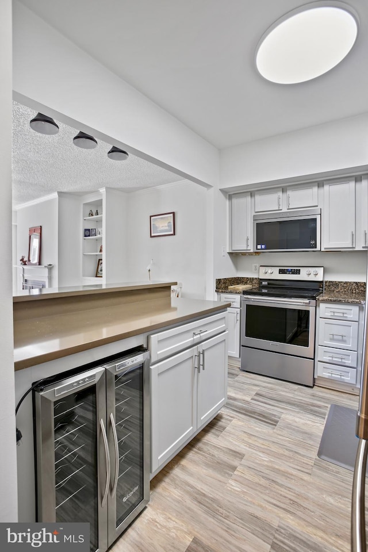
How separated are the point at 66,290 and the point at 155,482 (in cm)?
124

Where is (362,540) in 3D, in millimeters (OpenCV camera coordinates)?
(159, 236, 255)

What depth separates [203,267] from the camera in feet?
13.8

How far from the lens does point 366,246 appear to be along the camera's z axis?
9.18 ft

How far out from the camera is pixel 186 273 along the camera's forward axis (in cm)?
439

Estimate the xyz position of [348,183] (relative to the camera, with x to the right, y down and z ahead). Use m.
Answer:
(1.67, -0.94, 2.90)

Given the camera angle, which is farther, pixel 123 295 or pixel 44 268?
pixel 44 268

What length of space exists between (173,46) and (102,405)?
215 centimetres

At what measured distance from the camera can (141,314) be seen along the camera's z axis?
1.83 m

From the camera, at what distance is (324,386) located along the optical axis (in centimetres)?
290

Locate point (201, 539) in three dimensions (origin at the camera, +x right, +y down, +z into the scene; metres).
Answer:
(0.08, 1.22, 1.32)

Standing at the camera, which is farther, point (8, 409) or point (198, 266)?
point (198, 266)

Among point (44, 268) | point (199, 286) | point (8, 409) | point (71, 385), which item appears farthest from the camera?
point (44, 268)

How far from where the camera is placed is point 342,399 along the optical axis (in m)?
2.63

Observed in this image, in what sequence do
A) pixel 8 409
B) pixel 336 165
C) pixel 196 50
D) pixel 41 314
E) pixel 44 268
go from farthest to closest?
pixel 44 268, pixel 336 165, pixel 196 50, pixel 41 314, pixel 8 409

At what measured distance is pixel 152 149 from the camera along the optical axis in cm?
241

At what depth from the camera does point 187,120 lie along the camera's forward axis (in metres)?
2.77

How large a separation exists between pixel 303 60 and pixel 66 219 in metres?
4.46

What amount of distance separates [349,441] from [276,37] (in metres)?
2.67

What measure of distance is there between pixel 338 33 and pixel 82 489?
9.00 ft

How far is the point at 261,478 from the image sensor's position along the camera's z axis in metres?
1.69

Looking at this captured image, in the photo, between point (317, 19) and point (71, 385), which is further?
point (317, 19)

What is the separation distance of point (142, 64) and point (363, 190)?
2270mm
